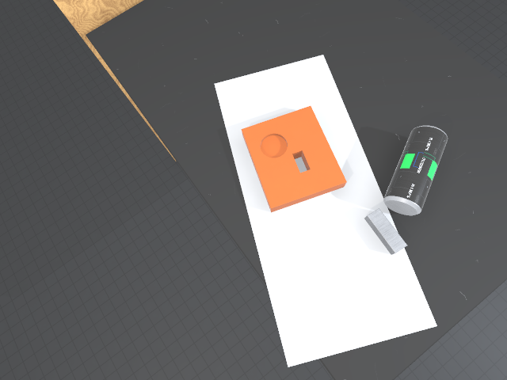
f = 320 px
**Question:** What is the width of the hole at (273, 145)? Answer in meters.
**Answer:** 0.04 m

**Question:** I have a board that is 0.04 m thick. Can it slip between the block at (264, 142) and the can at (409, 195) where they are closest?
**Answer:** Yes

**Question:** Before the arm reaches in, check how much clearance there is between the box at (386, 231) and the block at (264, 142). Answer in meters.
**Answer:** 0.06 m

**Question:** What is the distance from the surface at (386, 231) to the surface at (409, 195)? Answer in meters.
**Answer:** 0.06 m

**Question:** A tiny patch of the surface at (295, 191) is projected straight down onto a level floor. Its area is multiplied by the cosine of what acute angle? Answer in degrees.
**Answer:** 0 deg

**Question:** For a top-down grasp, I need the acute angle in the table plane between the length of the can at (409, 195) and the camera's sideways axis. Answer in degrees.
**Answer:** 63 deg

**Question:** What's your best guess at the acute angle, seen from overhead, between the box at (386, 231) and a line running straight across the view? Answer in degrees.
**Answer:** 60 deg

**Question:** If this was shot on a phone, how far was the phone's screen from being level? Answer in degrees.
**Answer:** 19 deg

